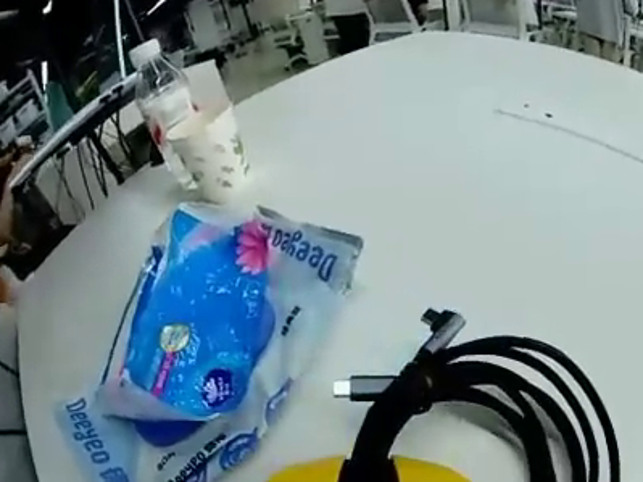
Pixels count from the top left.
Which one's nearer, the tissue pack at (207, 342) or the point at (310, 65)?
tissue pack at (207, 342)
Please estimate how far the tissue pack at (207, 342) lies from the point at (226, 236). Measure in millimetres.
77
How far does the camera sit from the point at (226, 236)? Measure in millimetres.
224
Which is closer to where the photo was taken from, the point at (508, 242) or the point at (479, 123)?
point at (508, 242)
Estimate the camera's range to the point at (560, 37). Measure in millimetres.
2075
